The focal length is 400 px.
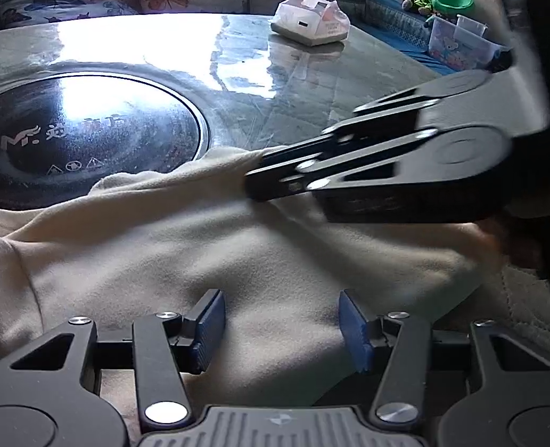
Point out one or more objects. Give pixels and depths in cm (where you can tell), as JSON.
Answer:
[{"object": "dark round hob", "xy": [66, 143], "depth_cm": 27.2}, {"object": "cream garment", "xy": [226, 249], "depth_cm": 19.3}, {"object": "glass-topped table", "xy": [333, 78]}]

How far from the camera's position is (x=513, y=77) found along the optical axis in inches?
6.38

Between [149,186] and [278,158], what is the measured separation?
0.251 ft

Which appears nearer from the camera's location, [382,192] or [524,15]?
[524,15]

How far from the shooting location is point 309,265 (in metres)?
0.188

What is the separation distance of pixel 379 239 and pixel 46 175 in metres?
0.224

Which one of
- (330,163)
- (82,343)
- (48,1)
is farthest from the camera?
(48,1)

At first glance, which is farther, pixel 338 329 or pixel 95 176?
pixel 95 176

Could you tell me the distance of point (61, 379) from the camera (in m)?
0.067

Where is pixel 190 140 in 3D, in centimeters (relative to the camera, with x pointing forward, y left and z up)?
(30.5, 6.8, 6.5)

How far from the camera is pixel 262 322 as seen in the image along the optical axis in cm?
16.1

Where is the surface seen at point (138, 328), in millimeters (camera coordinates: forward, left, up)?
(99, 37, -28)

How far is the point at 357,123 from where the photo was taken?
0.714 feet

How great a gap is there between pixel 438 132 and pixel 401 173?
1.35 inches

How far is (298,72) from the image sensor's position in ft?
1.524

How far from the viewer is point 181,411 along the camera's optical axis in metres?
0.064

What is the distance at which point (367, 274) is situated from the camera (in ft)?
0.601
